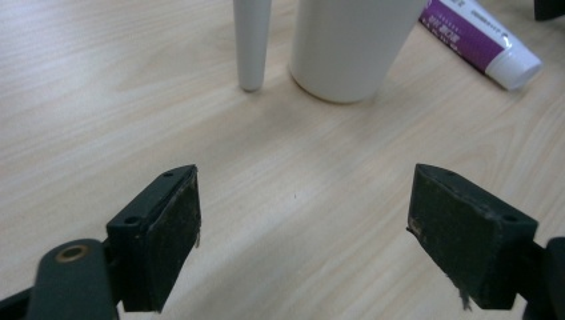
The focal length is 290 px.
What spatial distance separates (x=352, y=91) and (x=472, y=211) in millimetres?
140

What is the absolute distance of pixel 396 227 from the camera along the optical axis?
155 millimetres

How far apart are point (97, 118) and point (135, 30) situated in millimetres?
92

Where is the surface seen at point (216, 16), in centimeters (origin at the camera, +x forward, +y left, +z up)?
(24.4, 5.6, 12.2)

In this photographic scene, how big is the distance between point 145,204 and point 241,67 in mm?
130

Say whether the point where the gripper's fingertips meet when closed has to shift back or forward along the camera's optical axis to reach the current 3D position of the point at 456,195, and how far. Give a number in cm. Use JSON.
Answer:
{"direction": "back", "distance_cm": 4.4}

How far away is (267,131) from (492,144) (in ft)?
0.519

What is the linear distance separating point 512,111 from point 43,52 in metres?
0.345

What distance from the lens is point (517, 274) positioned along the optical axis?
5.8cm

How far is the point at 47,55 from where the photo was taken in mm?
193

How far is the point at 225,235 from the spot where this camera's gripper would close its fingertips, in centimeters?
5.4

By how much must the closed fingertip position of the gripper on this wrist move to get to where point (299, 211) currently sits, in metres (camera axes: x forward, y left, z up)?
(0.039, 0.001, -0.020)

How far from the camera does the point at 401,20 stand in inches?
6.09

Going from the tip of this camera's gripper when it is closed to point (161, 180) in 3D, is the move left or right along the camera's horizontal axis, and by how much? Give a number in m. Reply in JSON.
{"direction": "left", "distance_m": 0.045}

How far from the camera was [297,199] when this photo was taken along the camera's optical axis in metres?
0.157

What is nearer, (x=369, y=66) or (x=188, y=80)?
(x=369, y=66)

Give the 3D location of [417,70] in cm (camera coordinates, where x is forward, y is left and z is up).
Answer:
(23.9, -11.2, 7.5)

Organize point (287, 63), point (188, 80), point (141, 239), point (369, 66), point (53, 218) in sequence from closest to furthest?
1. point (141, 239)
2. point (53, 218)
3. point (369, 66)
4. point (188, 80)
5. point (287, 63)

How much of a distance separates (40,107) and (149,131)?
0.215 ft

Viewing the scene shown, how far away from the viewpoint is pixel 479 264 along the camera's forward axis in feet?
0.203

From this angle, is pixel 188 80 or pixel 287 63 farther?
pixel 287 63

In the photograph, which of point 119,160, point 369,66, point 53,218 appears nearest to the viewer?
point 53,218

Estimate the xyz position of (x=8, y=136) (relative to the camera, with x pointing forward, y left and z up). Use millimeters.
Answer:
(155, 147, 13)

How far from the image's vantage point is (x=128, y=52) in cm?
20.4

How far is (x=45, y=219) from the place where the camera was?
5.25 inches

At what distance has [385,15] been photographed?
0.149 meters
